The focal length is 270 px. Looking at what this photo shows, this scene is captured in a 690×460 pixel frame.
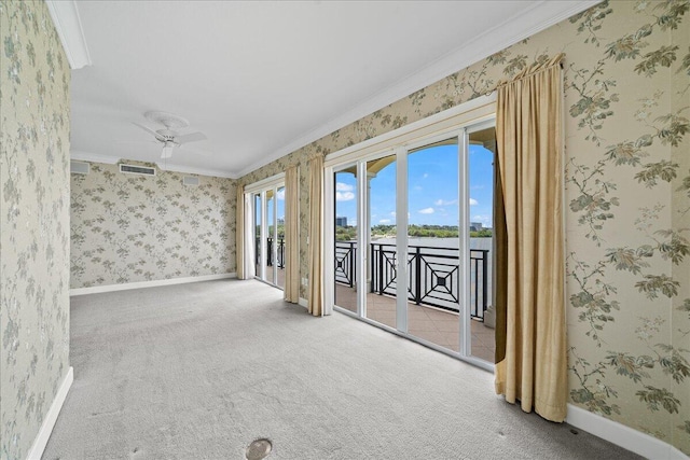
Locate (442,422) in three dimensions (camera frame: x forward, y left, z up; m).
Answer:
(1.69, -0.61, -1.21)

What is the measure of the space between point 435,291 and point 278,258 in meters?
4.21

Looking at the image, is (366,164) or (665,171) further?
(366,164)

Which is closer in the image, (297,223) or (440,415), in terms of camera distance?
(440,415)

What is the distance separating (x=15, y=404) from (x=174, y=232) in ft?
17.9

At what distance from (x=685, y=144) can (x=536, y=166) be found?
60 cm

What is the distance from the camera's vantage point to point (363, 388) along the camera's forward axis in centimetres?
205

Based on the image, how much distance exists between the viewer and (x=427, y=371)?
229 centimetres

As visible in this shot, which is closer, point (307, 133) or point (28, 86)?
point (28, 86)

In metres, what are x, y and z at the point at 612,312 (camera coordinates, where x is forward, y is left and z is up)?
(1.53, -1.52, -0.47)

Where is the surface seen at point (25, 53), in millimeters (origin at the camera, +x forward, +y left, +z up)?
(1297, 1542, 853)

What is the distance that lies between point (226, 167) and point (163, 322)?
3834 millimetres

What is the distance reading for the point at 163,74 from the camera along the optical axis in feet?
8.12

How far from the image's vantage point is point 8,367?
1101 mm

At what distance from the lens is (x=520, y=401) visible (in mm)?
1872

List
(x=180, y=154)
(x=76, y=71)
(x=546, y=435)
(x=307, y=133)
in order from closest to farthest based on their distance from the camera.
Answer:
1. (x=546, y=435)
2. (x=76, y=71)
3. (x=307, y=133)
4. (x=180, y=154)

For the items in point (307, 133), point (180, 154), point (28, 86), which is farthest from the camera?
point (180, 154)

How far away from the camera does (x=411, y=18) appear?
1.83m

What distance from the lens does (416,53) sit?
221 cm

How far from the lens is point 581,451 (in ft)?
4.79

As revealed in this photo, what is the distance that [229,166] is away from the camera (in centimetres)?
614

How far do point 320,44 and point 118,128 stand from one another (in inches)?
137

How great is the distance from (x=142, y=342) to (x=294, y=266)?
213cm
